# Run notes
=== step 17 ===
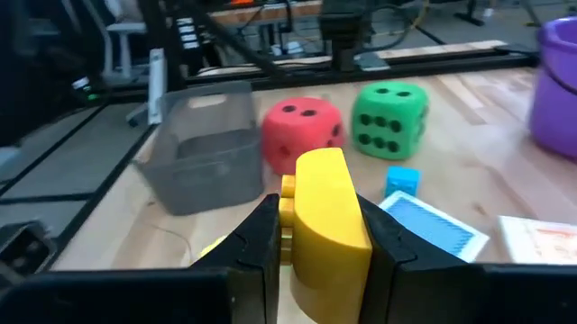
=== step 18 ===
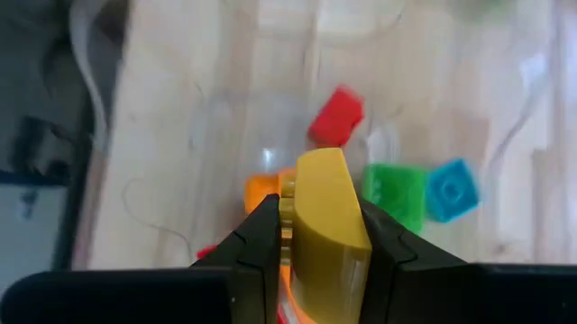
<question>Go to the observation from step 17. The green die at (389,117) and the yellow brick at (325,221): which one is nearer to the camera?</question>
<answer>yellow brick</answer>
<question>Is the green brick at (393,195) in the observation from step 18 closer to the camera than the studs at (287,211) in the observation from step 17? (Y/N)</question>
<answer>N</answer>
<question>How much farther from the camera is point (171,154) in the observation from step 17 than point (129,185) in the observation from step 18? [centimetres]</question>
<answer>21</answer>
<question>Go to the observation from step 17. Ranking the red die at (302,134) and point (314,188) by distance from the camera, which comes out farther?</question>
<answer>red die at (302,134)</answer>
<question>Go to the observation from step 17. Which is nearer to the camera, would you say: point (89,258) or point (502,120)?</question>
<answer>point (89,258)</answer>
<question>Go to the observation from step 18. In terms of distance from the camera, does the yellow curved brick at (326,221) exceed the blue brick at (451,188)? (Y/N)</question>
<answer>N</answer>
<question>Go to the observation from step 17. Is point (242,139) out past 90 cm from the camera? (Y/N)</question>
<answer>N</answer>
